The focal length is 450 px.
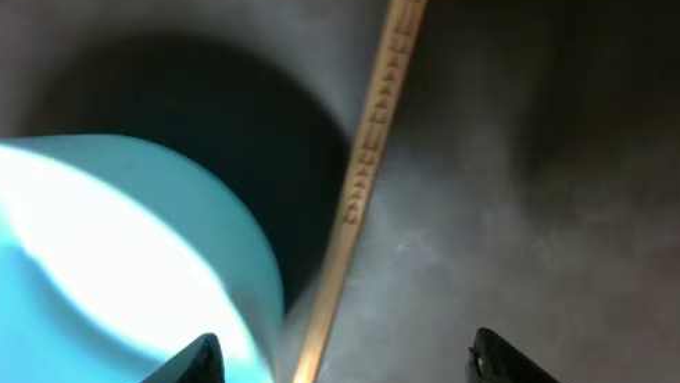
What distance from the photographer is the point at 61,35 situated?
12.8cm

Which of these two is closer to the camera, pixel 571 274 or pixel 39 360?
pixel 571 274

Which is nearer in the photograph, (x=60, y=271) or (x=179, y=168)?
(x=179, y=168)

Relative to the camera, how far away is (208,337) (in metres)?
0.092

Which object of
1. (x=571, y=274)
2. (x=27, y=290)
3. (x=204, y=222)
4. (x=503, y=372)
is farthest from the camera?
(x=27, y=290)

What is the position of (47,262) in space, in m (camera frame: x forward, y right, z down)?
(0.154, -0.102, 0.025)

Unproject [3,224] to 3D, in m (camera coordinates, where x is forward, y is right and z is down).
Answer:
(0.141, -0.107, 0.010)

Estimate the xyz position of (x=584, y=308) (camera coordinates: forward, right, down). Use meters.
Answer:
(0.133, 0.073, 0.035)

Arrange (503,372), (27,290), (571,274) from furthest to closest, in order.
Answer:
(27,290) > (571,274) > (503,372)

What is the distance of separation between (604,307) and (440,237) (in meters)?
0.053

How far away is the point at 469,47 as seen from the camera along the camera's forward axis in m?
0.112

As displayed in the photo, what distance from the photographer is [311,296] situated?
0.148 metres

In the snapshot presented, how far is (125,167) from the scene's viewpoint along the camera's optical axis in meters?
0.104

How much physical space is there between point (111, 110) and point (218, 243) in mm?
62

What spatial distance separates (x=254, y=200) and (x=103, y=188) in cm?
5.2

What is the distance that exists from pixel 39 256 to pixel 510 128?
0.157m

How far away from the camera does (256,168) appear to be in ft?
0.437

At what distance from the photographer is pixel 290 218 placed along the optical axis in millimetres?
138

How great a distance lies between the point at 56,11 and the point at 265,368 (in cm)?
11.2

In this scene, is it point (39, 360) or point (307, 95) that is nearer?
point (307, 95)

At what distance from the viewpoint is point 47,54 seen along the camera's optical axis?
13.1 centimetres

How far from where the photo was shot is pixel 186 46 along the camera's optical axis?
123mm

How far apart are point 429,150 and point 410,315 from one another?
0.056 metres
